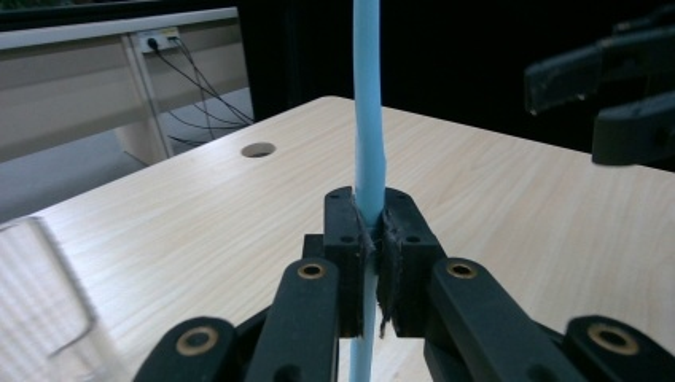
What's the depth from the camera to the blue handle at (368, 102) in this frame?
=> 8.5cm.
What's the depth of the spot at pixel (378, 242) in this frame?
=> 9.4cm.
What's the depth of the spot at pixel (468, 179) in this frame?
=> 40.8cm.
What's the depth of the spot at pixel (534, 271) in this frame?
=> 28.4cm.
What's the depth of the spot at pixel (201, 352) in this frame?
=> 5.3cm.
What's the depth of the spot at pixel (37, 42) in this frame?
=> 113.1cm.
